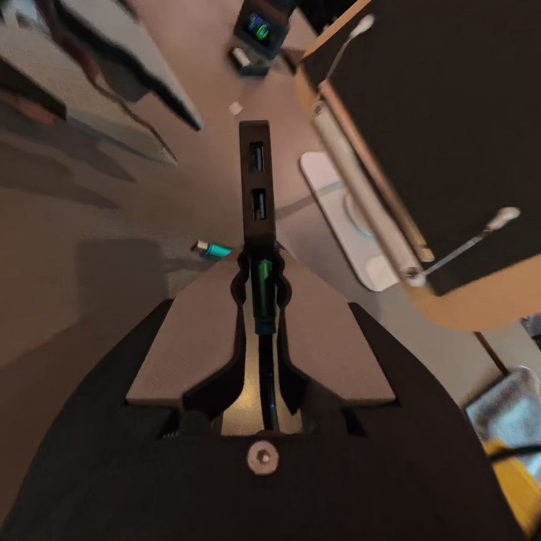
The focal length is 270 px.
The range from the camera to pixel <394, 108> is 26 cm.
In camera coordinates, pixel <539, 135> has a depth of 23 cm.
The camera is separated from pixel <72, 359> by 17 cm.
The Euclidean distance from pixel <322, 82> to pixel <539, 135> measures 20 cm.
